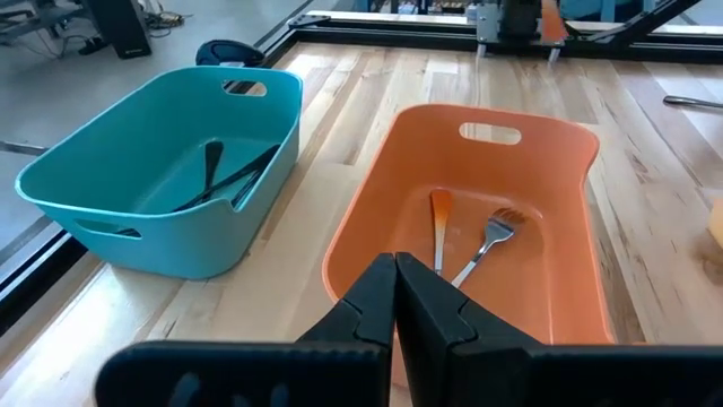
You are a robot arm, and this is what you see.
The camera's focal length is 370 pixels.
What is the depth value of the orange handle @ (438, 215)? 30.0 centimetres
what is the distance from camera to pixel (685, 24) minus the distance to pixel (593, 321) 42.5 centimetres
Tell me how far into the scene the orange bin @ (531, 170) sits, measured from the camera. 29.6 centimetres
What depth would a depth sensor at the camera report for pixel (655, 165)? 35.8 centimetres
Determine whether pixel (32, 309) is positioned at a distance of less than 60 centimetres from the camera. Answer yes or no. yes
